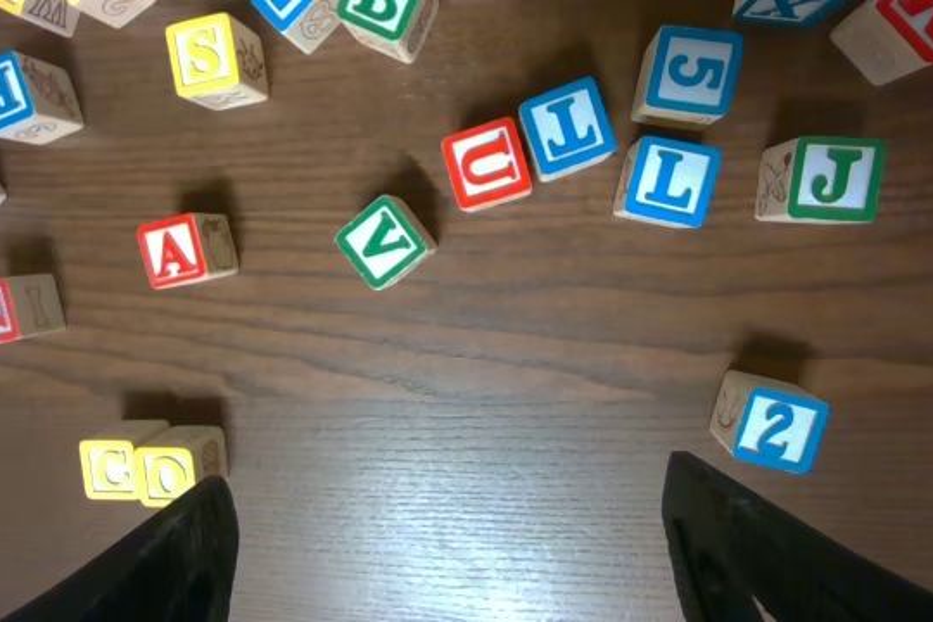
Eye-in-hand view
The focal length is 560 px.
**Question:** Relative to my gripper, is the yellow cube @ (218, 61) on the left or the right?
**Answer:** left

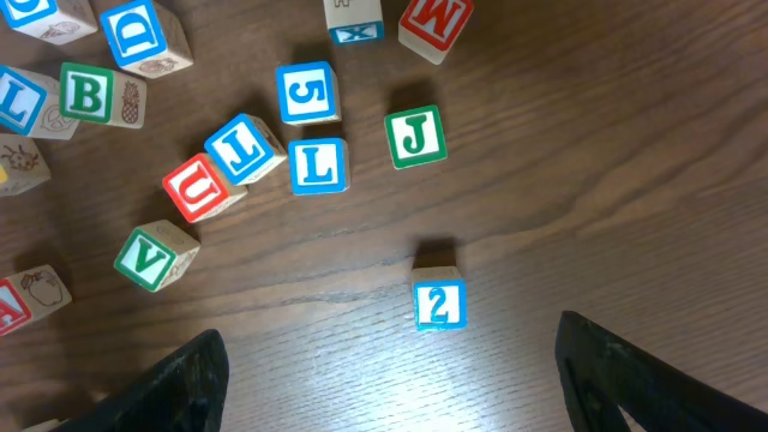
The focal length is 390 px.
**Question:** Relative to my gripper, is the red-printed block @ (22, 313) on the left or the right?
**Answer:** left

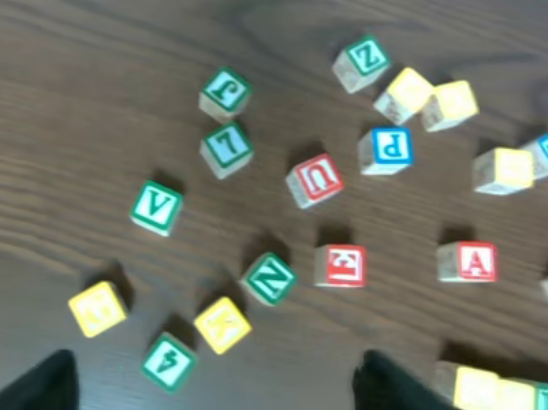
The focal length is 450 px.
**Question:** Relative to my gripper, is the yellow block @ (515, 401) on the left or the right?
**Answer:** right

